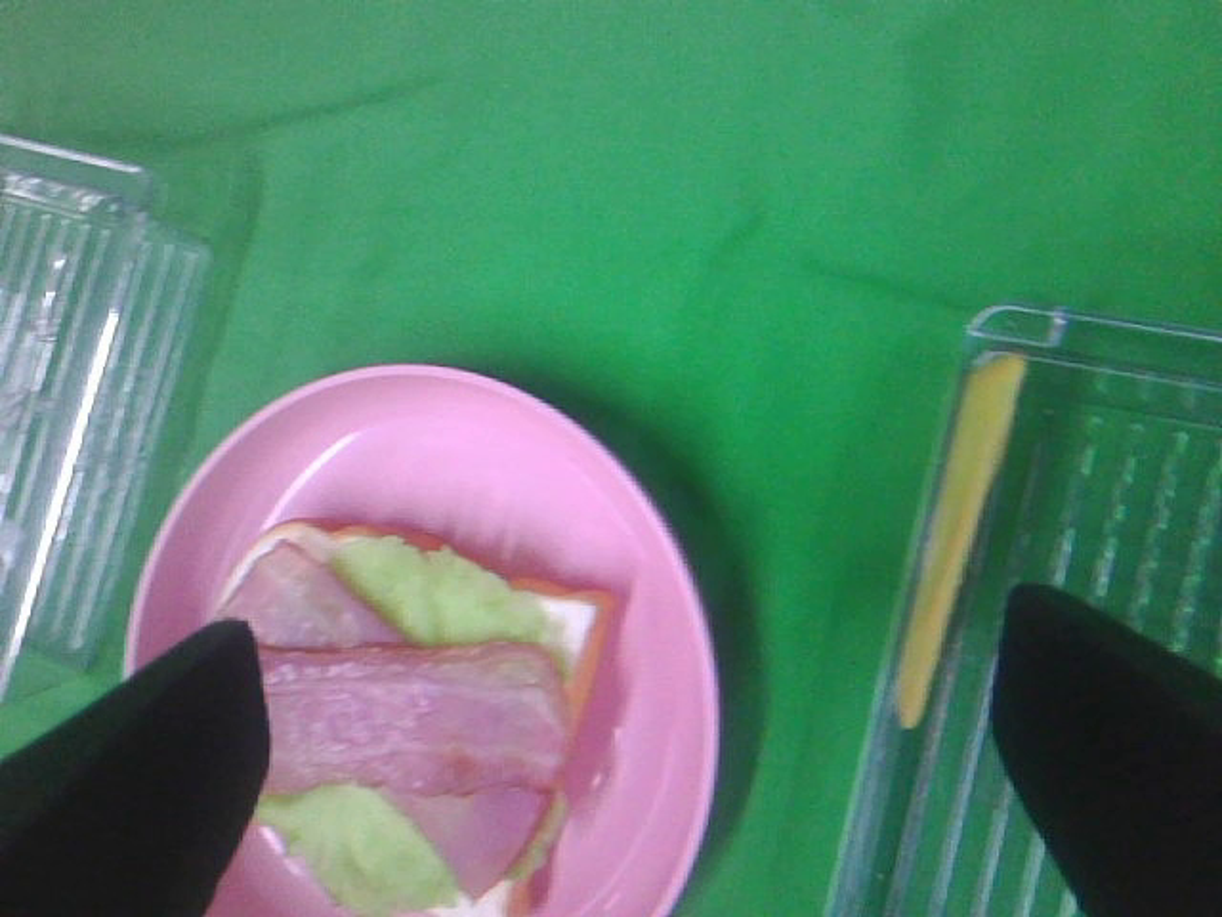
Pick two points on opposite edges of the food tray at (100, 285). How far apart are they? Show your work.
Real span ≈ 17.9 cm
Edge pixels: (104, 159), (104, 629)
Span in the image = 629 − 159 = 470 px
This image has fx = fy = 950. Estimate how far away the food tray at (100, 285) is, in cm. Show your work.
Depth = focal length × real span / span in the image = 950 × 17.9 / 470 = 36.2 cm
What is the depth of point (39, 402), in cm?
38.7
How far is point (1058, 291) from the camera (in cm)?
28.1
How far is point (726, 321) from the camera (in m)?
0.309
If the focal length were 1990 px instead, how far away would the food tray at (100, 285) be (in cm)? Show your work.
Depth = focal length × real span / span in the image = 1990 × 17.9 / 470 = 75.8 cm
